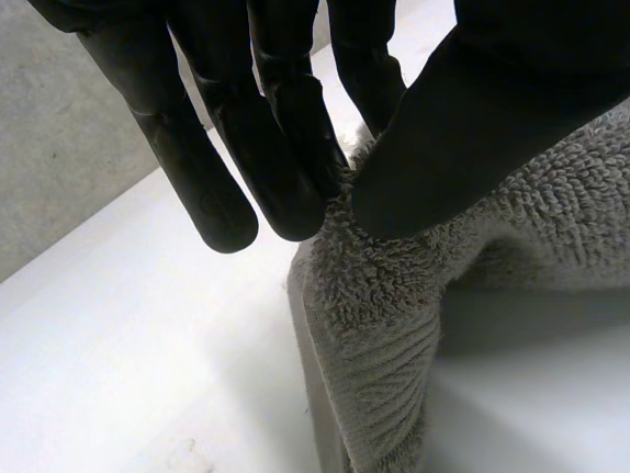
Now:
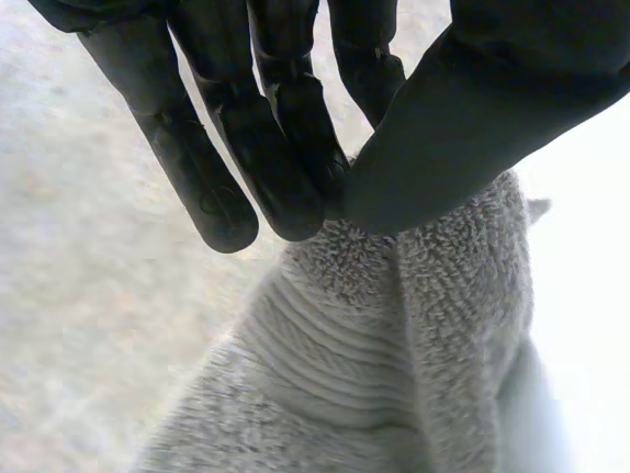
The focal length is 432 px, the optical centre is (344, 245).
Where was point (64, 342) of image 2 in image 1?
out of view
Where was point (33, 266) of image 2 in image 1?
out of view
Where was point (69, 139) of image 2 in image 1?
out of view
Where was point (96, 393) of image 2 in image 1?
out of view
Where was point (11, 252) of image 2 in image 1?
out of view
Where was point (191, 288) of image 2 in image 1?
[42, 121]
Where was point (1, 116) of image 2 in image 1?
out of view
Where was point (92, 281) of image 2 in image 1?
out of view
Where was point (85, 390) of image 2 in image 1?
out of view
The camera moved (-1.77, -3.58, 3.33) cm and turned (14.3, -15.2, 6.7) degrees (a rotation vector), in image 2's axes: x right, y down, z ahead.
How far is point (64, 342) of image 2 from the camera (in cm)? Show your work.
Same point in image 1: out of view, so can't triangulate
Estimated depth: about 62.1 cm
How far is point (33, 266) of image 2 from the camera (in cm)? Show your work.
Same point in image 1: out of view, so can't triangulate
Estimated depth: about 60.8 cm
